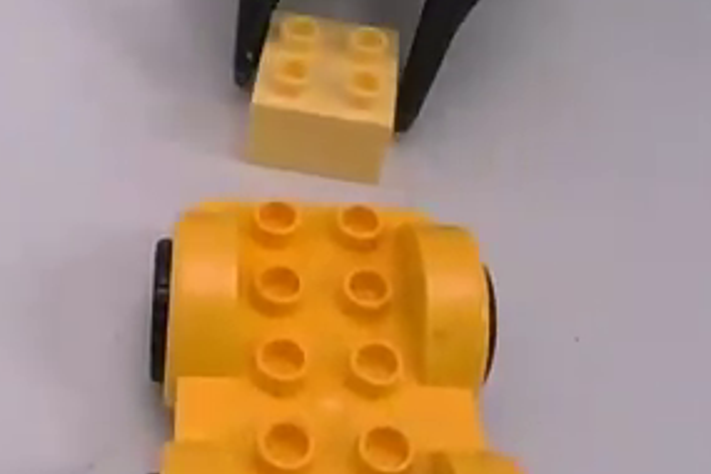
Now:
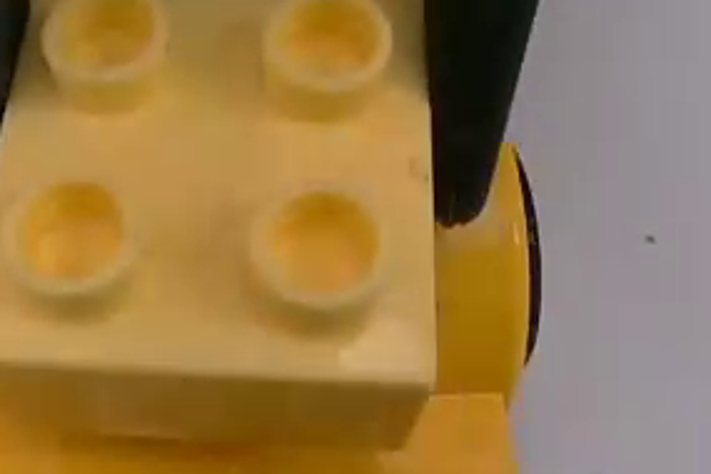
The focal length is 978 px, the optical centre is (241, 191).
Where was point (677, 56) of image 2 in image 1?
[624, 246]
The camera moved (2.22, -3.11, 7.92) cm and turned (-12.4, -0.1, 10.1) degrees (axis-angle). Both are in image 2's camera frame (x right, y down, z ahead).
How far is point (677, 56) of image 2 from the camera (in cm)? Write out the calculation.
Same point in image 1: (624, 246)
Lens distortion: small
With the camera's turn undone = (624, 246) rotated by (12.4, 0.1, -10.1) degrees = (618, -36)
Disparity in y = -36 - 56 = -92 px
Pixels from centre = -36 - 191 = -227 px
Depth = (focal length * move down - pixels from centre * move ahead) / disparity = (978 * (-3.11) - (-227) * 7.92) / (-92) = (-3041.58 - (-1797.84)) / (-92) = -1243.74 / (-92) = 13.5 cm
